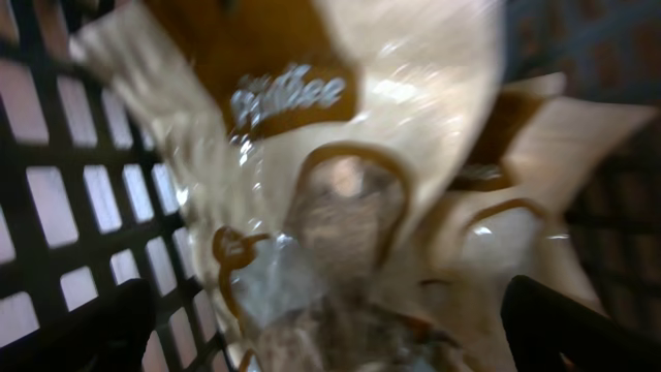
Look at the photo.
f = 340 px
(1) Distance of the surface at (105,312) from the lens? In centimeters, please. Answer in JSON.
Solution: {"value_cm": 7.4}
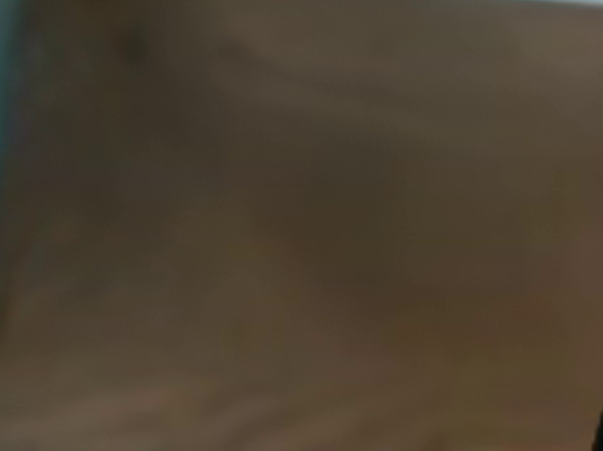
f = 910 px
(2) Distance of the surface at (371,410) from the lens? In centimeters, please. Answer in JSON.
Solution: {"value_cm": 56.0}
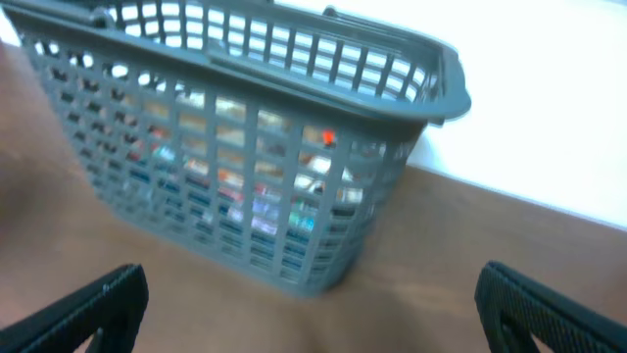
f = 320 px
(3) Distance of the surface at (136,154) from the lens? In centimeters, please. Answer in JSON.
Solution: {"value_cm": 31.4}
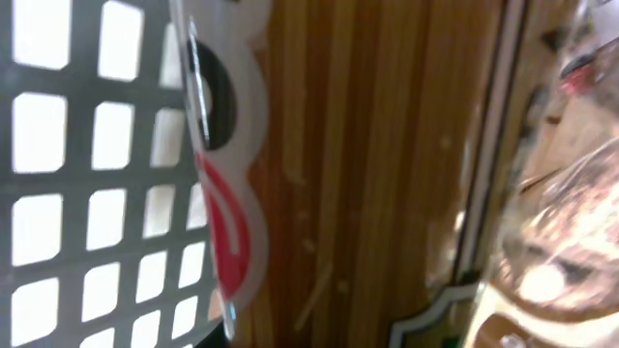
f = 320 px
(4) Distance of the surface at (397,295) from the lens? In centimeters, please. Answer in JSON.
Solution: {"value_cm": 5.7}
